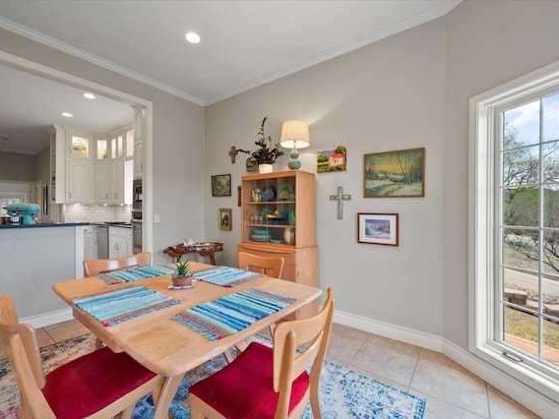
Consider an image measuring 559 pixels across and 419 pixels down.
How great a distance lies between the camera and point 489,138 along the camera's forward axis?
1.90 metres

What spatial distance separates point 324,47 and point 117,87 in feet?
7.86

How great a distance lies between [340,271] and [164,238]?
7.61 ft

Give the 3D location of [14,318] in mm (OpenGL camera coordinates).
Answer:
(-1106, -453, -1074)

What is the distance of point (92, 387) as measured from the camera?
1065 millimetres

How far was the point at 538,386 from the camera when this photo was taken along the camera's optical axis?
1511mm

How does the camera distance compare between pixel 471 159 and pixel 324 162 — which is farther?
pixel 324 162

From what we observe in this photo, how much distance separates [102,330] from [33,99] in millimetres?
4542

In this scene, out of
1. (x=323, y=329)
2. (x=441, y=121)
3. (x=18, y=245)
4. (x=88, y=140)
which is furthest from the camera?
(x=88, y=140)

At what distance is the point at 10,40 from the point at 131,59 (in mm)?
957

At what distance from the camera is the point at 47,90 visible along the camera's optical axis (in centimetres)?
350

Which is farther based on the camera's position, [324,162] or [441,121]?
[324,162]

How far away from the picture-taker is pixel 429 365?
78.2 inches

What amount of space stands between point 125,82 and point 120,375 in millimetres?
3199

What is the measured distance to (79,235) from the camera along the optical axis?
294 centimetres

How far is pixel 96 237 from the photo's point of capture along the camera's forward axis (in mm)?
5044

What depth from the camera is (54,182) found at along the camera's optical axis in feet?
16.0

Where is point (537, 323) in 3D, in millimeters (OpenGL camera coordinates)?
(1644, -723, -1653)

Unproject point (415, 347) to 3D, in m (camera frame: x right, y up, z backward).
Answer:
(1.18, -1.19, -2.24)

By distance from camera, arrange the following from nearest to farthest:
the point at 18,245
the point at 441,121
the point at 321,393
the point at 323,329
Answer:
the point at 323,329 < the point at 321,393 < the point at 441,121 < the point at 18,245

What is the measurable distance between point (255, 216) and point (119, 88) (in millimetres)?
2206

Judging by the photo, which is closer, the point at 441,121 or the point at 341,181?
the point at 441,121

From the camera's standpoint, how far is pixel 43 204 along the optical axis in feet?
19.6
